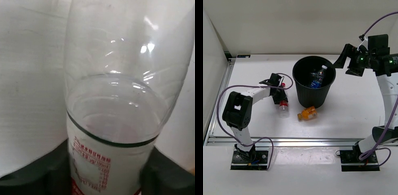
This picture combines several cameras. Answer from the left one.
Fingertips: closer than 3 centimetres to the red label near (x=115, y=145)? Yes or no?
no
